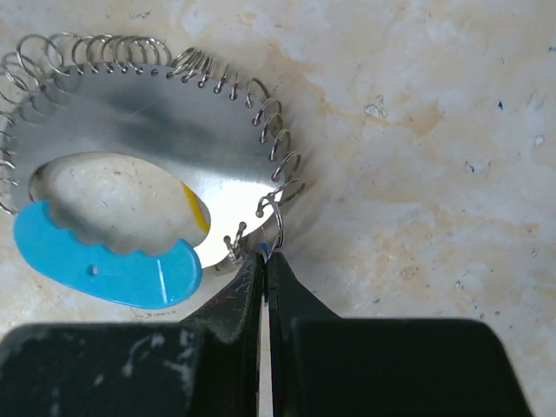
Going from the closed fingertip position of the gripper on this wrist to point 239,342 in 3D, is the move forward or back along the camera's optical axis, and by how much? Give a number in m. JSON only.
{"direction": "back", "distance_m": 0.108}

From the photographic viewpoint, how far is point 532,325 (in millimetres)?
174

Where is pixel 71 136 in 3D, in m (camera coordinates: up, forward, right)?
(0.042, 0.191, -0.117)

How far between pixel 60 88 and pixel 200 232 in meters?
0.11

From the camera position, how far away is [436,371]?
0.03 meters

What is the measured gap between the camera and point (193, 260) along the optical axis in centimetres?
17.3

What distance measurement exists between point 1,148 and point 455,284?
0.861 feet

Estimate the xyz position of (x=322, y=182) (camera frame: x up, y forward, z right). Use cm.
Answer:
(1.5, 18.2, 2.4)

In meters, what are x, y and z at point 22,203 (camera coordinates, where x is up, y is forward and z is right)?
(0.004, 0.197, -0.149)

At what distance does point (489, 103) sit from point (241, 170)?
0.13 meters

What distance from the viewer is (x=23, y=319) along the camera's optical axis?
0.21 meters

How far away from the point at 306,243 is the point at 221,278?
52mm

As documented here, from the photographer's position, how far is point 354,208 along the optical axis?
18.1cm

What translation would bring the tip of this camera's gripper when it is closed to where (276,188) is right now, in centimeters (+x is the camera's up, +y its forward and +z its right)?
(3.2, 2.9, 0.3)

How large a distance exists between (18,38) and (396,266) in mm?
251

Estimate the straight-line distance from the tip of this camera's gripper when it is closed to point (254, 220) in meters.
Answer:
0.04

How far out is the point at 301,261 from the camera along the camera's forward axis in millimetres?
185

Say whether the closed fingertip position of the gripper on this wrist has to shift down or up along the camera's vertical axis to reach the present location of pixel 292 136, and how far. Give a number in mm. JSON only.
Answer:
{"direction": "up", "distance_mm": 60}

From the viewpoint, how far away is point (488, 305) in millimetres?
176

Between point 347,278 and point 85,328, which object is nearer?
point 85,328

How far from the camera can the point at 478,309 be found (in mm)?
176

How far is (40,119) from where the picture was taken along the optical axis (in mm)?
189

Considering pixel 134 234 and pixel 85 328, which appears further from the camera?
pixel 134 234

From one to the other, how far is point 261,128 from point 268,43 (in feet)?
0.15

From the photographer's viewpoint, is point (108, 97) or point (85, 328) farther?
point (108, 97)
